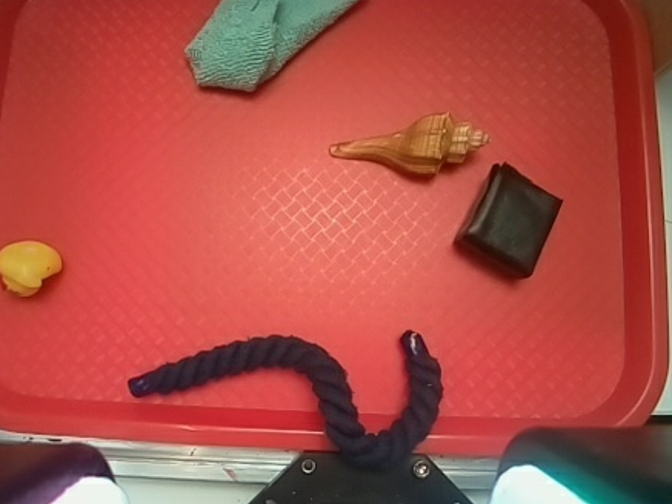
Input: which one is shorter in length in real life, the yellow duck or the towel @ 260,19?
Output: the yellow duck
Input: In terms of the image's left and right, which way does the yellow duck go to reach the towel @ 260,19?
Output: right
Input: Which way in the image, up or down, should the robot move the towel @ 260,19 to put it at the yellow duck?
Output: down
